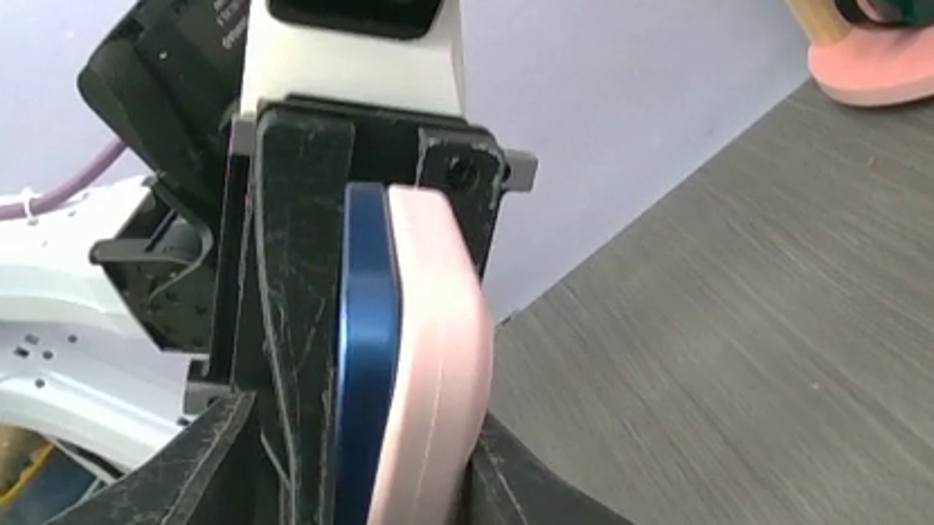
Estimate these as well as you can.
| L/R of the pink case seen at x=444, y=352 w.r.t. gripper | right |
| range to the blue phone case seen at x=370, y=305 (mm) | 120 |
